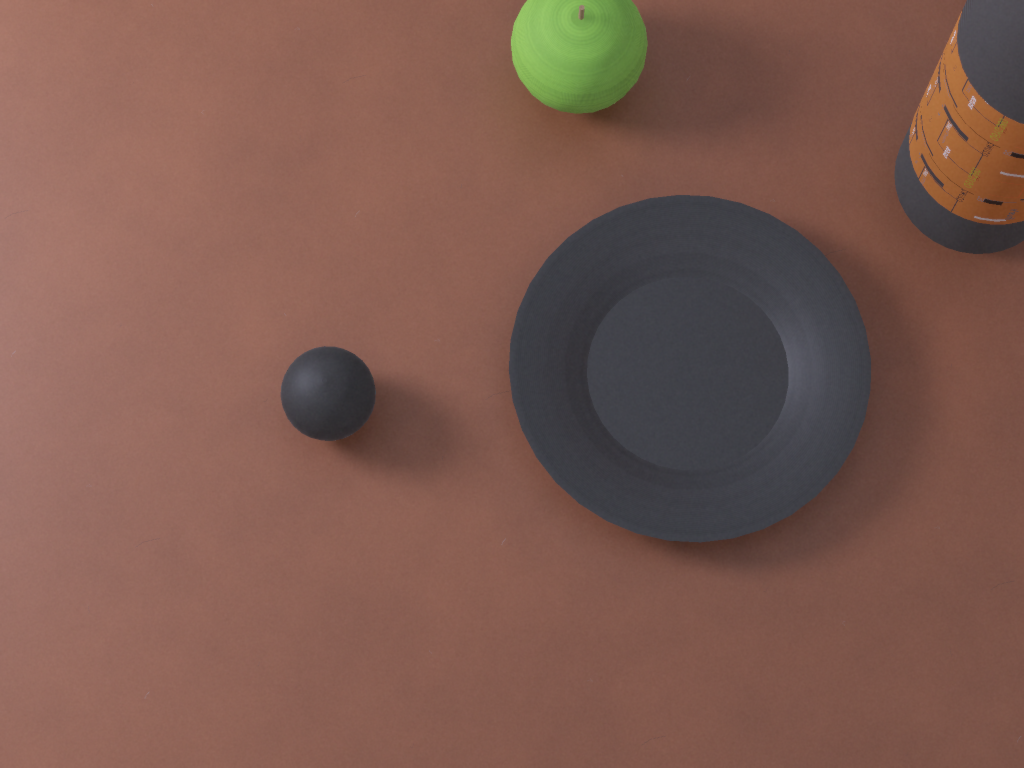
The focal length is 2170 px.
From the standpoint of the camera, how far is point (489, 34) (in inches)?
41.33

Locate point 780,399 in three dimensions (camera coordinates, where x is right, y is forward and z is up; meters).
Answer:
(0.123, 0.995, -0.007)

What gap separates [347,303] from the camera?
3.319 ft

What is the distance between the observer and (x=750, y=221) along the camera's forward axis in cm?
100.7

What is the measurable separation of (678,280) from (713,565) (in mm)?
135

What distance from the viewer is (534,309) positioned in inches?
39.16

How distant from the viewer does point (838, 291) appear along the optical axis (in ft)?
3.270

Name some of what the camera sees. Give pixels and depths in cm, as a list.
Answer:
- plate (690, 368): 99.9 cm

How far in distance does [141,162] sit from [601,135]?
0.220 m

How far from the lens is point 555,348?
0.994m

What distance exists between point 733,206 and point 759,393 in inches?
3.48

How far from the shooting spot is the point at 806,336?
3.274ft

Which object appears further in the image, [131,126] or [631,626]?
[131,126]

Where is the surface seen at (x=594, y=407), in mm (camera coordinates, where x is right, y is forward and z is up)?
(38, 994, -11)

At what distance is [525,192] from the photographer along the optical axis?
3.370 ft

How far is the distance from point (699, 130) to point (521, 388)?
0.159m
